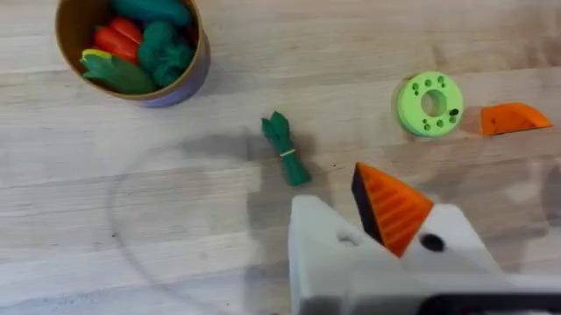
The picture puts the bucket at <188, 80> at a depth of 13 inches.
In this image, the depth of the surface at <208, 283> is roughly 16 inches.
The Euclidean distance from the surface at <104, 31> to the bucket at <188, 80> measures 4 inches.
